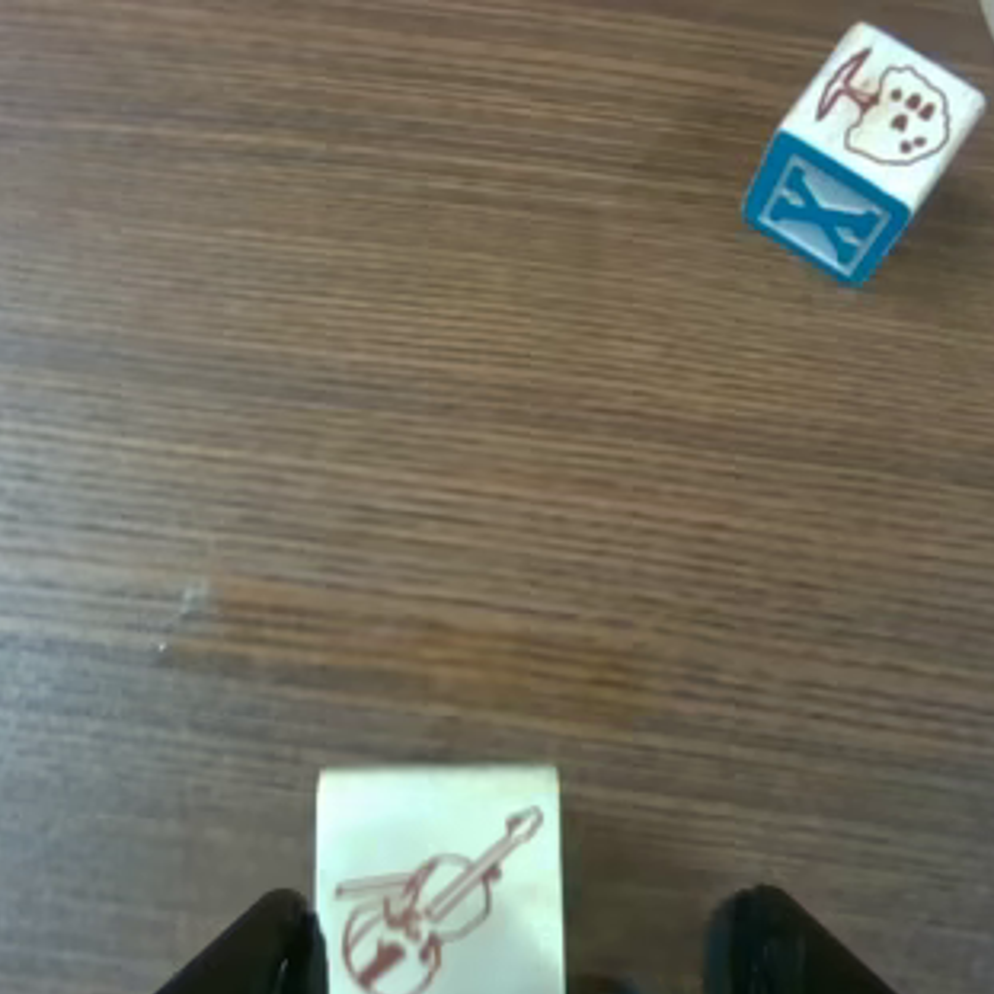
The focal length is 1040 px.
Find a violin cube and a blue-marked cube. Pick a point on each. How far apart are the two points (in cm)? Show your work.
Violin cube: pixel (442, 893), depth ≈ 12.5 cm
Blue-marked cube: pixel (874, 129), depth ≈ 19.0 cm
Offset in the image plane ≈ 14.1 cm
Depth offset = 19.0 − 12.5 = 6.5 cm
Distance = √(offset in the image plane² + depth offset²) = √(14.1² + 6.5²) = 15.5 cm
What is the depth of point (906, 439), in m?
0.21
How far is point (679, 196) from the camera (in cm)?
21.9
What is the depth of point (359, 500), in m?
0.20
